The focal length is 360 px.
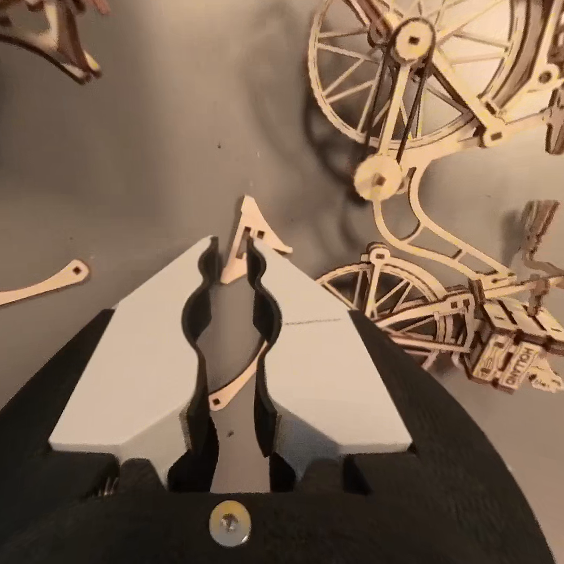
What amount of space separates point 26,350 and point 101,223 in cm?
7.1

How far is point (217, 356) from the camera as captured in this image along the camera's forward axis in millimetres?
173

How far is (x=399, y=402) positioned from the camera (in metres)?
0.076

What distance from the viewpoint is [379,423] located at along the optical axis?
2.81 inches

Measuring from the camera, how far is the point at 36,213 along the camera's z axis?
143 millimetres

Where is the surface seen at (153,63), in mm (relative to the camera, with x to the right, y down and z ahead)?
(-54, -90, 139)

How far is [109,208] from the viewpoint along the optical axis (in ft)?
0.487

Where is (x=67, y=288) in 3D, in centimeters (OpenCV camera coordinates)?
(-9.9, 0.3, 15.3)

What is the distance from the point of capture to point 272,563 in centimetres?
4.7

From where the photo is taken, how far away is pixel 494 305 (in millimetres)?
166

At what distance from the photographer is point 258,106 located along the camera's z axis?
151 mm

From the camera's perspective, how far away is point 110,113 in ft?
0.460

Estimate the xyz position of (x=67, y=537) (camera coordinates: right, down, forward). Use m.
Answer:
(-0.029, 0.034, 0.046)
